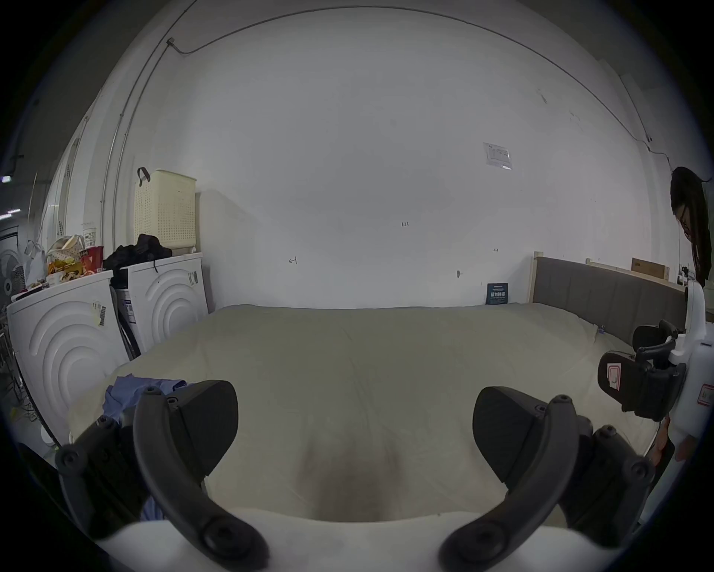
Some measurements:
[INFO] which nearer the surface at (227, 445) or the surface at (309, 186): The surface at (227, 445).
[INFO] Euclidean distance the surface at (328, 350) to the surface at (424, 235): 83.0 centimeters.
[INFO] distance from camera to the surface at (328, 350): 68.2 centimeters.
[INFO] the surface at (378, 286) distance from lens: 119.9 centimeters.
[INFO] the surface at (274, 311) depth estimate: 108.0 centimeters.
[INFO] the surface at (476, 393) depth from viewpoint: 43.1 centimeters.
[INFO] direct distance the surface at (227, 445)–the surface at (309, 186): 123.4 centimeters.
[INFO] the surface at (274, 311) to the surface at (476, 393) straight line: 99.7 centimeters.
